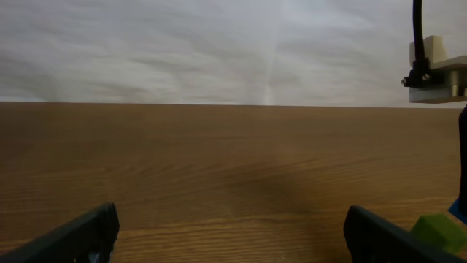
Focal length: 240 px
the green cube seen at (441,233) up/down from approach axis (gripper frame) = 10.3 cm down.
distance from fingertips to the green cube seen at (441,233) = 23.4 cm.
